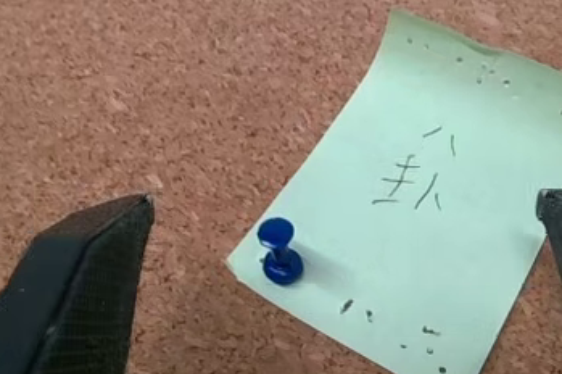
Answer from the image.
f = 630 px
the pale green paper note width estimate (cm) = 5.0
